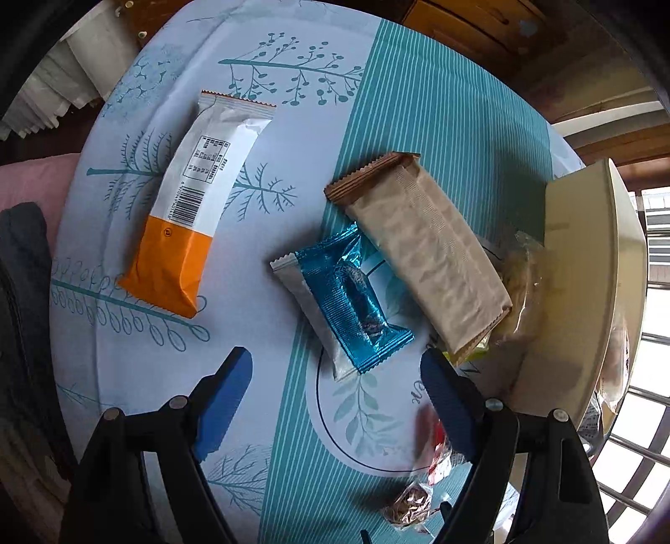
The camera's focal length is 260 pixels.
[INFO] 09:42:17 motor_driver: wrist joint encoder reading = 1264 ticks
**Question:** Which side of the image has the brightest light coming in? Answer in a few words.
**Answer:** The lower right side

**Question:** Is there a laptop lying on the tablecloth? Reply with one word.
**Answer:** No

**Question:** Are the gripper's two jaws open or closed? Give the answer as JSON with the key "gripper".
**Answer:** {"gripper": "open"}

**Question:** How much distance separates the camera from the blue foil snack at (350, 299)? Tell me briefly.
**Answer:** 12.9 centimeters.

**Question:** Find the depth of point (195, 179). Answer in a sentence.
**Answer:** I'd estimate 11.1 centimeters.

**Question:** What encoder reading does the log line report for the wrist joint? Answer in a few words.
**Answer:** 1264 ticks

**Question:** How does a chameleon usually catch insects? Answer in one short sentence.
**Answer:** It shoots out its long, sticky tongue to grab them.

**Question:** Let me know the depth of point (434, 316). Tell me briefly.
**Answer:** Maybe 13.8 centimeters.

**Question:** Depth estimate for the orange-and-white bar at (190, 209), please. Tell me briefly.
**Answer:** About 11.2 centimeters.

